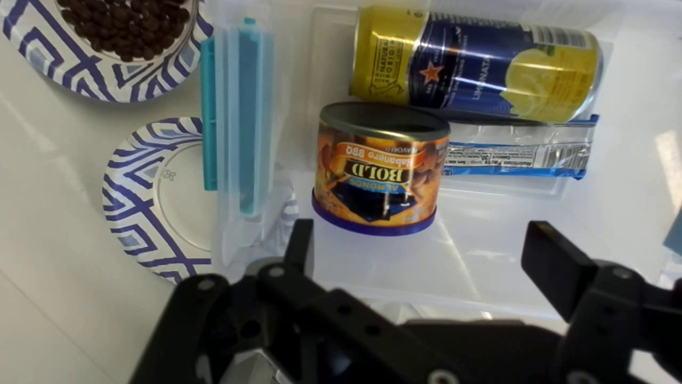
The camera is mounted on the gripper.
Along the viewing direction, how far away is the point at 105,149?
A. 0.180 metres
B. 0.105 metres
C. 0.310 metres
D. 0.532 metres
C.

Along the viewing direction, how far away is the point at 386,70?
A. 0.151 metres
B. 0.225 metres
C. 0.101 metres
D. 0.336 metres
B.

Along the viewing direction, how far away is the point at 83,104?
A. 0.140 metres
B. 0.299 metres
B.

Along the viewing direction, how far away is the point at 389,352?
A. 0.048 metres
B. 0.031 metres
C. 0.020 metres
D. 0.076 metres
D.

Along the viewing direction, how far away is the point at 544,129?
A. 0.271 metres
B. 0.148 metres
A.

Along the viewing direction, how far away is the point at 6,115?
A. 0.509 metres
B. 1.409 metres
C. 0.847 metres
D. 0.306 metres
D.

